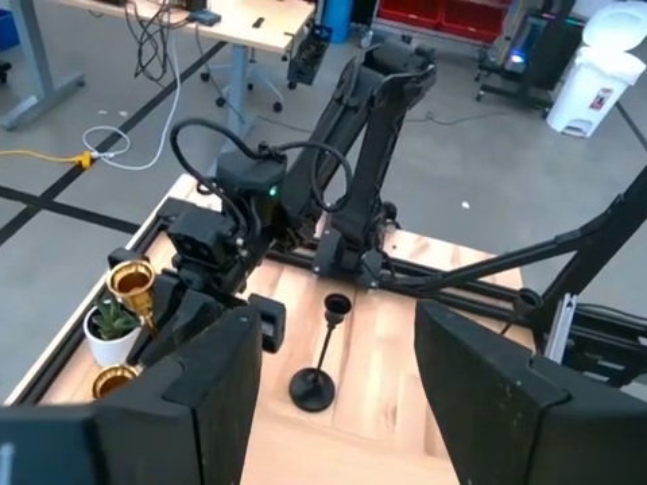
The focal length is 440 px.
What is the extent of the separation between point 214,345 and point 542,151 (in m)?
3.752

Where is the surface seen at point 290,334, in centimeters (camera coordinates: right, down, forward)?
(-5.5, 15.2, 71.3)

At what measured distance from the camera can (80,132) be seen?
2.471 m

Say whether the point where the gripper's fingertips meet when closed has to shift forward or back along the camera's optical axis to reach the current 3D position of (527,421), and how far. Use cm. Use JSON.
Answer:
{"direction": "back", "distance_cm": 4.6}

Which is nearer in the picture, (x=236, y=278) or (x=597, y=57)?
(x=236, y=278)

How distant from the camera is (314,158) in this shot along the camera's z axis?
19.50 inches

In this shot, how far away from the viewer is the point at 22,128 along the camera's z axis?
2392 millimetres

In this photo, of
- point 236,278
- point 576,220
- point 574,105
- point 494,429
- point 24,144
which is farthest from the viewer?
point 574,105

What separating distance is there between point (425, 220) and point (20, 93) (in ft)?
8.551

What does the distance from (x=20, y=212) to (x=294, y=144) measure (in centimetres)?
198.8

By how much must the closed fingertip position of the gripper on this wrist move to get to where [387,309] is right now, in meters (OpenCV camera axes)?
(0.110, 0.101, 0.686)

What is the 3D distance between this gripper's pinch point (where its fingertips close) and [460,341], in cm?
3.4

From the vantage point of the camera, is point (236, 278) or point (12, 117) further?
point (12, 117)

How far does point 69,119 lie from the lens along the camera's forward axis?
2553mm

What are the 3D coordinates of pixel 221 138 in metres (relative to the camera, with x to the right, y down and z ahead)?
(-0.638, -0.652, 2.700)

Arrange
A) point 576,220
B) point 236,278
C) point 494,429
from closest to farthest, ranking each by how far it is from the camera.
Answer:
point 494,429 < point 236,278 < point 576,220

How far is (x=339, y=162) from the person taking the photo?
0.512 meters

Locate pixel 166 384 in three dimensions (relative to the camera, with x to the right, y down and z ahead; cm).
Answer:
(-2.3, 2.1, 6.3)

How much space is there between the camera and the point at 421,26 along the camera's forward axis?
14.133ft

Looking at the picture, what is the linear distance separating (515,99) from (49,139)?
371.6 centimetres

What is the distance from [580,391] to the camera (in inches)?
2.52

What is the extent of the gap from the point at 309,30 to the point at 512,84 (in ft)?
8.513

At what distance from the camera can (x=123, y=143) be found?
8.126 ft

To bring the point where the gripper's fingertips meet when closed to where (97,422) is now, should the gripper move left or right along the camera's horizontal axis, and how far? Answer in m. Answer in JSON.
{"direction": "left", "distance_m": 0.023}

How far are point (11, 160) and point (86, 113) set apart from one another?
0.608m

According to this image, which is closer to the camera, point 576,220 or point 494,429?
point 494,429

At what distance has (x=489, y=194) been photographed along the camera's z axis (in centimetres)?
278.0
